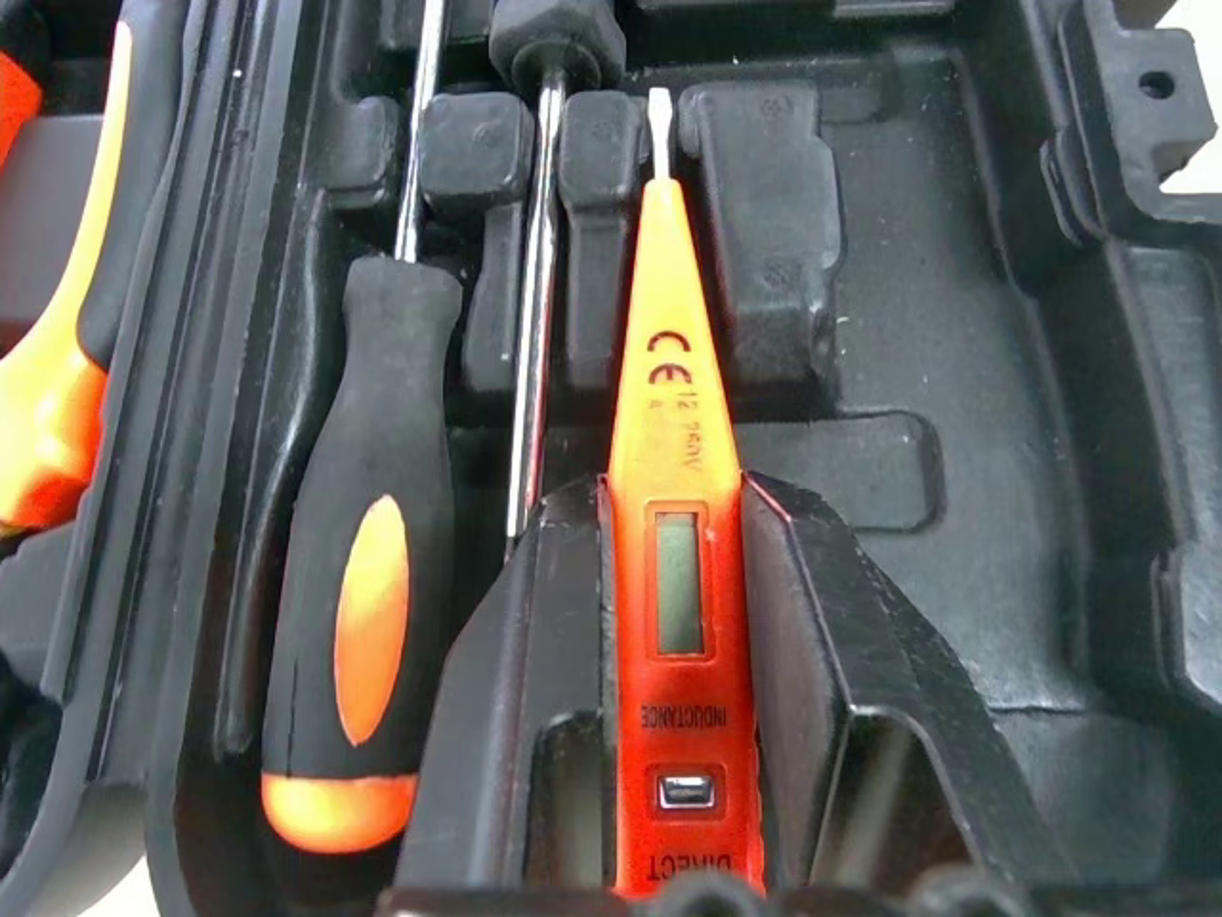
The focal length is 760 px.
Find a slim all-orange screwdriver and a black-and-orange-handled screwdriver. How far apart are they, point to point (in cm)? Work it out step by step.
Slim all-orange screwdriver: at (673, 497), depth ≈ 9.2 cm
Black-and-orange-handled screwdriver: at (363, 629), depth ≈ 9.7 cm
Gap across the image ≈ 4.3 cm
Depth gap = 9.7 − 9.2 = 0.5 cm
Total distance = √(gap across the image² + depth gap²) = √(4.3² + 0.5²) = 4.3 cm
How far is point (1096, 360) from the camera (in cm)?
11.0
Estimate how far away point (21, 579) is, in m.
0.10
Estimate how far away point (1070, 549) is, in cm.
11.2
